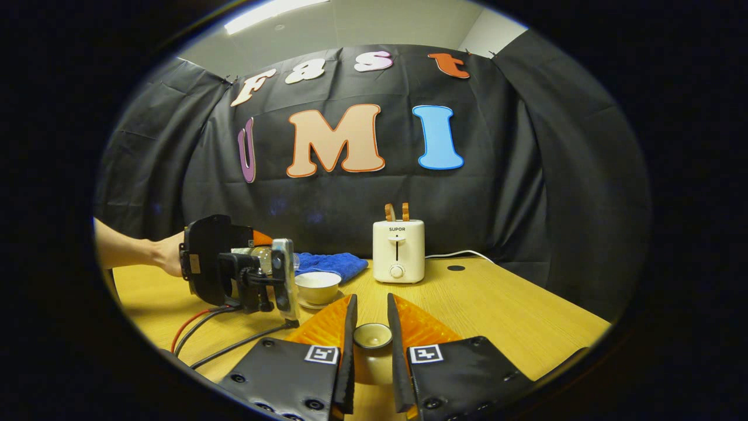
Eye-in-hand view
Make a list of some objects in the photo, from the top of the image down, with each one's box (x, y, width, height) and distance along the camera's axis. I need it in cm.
1. black curtain: [182, 45, 367, 240]; 57.4 cm
2. beige letter M: [286, 104, 99, 73]; 62.9 cm
3. blue letter I: [413, 105, 51, 65]; 60.2 cm
4. white toaster: [372, 219, 53, 65]; 42.0 cm
5. blue towel: [295, 253, 73, 32]; 47.5 cm
6. white bowl: [295, 272, 47, 32]; 28.1 cm

